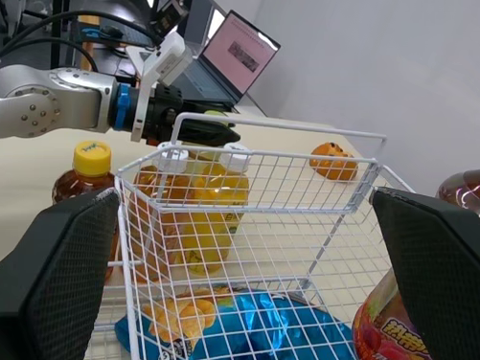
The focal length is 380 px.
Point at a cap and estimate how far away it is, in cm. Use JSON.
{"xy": [93, 153], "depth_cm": 30.6}
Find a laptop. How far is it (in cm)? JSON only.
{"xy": [250, 56], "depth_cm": 116.1}
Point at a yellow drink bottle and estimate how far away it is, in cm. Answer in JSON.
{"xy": [222, 186], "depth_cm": 35.8}
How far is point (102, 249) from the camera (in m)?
0.087
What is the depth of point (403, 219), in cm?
8.8
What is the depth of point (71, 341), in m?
0.068
